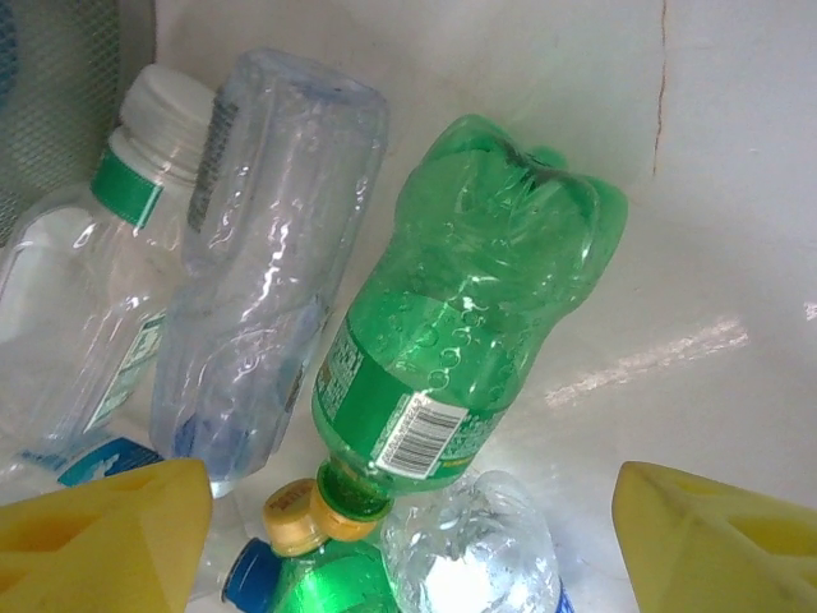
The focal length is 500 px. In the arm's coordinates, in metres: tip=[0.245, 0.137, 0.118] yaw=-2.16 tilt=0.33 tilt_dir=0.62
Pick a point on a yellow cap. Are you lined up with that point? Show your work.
Yellow cap: pixel (290, 514)
Going straight down, the gripper lands at: (466, 371)
Error right in the picture ≈ -0.074 m
Error up in the picture ≈ -0.089 m
Picture right, in the arm's axes = (cos(yaw), sin(yaw)) = (cos(-2.16), sin(-2.16)) = (-0.556, -0.831)
Picture up, in the arm's axes = (-sin(yaw), cos(yaw)) = (0.831, -0.556)
Move = error right × picture right + error up × picture up = -0.074 × (-0.556, -0.831) + (-0.089) × (0.831, -0.556) = (-0.033, 0.111) m
Target = tip + move = (0.245, 0.137) + (-0.033, 0.111) = (0.212, 0.248) m
Distance to move = √((-0.033)² + 0.111²) = 0.116 m
Lined up (within 0.02 m)? 0.116 ≥ 0.02, so no
